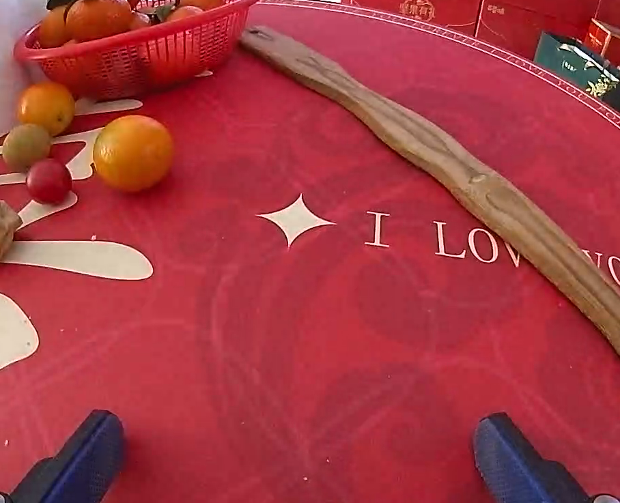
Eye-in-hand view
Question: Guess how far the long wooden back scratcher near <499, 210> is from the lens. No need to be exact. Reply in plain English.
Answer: Maybe 16 cm.

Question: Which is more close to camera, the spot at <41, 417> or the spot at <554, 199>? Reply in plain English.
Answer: The spot at <41, 417> is nearer.

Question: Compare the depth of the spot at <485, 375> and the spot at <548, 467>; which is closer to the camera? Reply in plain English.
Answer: I'd say the spot at <548, 467>.

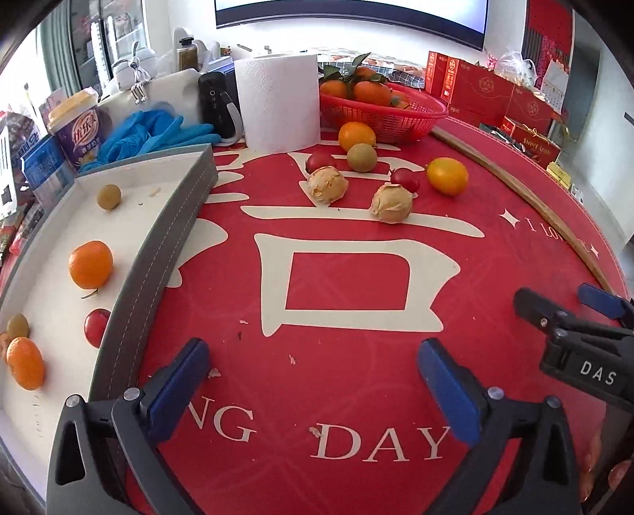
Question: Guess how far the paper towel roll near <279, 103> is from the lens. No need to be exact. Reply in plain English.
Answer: Maybe 19 cm.

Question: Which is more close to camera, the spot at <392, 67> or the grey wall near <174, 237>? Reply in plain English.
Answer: The grey wall near <174, 237> is nearer.

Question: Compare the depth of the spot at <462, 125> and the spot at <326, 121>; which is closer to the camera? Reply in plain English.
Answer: I'd say the spot at <326, 121>.

